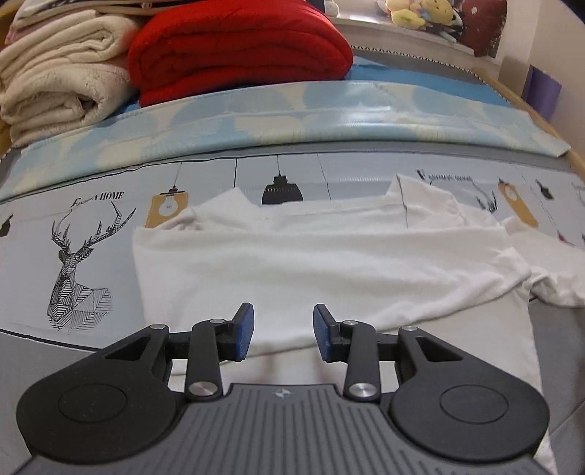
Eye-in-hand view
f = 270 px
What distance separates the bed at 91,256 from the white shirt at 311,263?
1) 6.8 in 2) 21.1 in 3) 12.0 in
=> 3
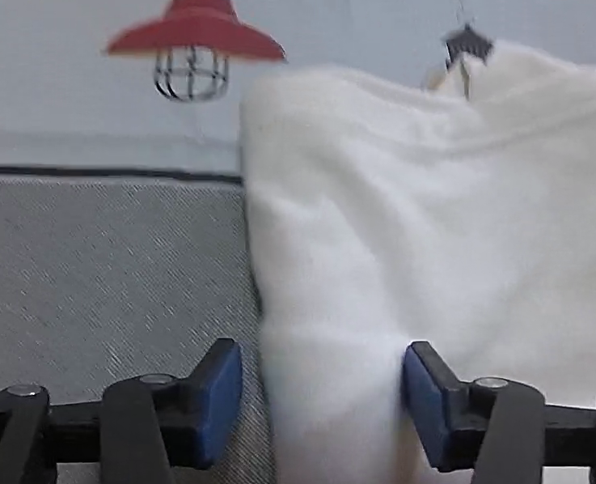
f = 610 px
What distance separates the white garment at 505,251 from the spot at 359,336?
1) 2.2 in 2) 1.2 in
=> 1
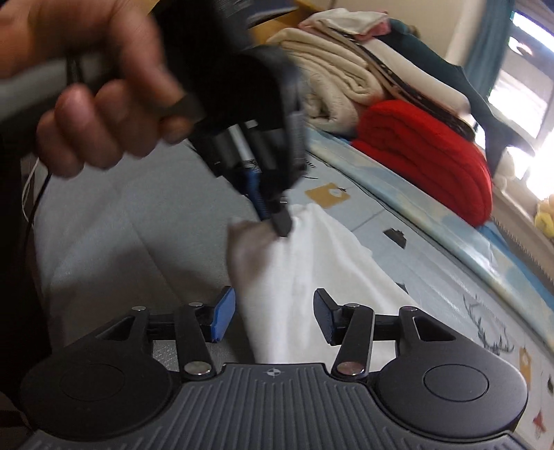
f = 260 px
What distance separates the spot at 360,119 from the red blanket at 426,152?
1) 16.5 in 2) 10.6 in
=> 2
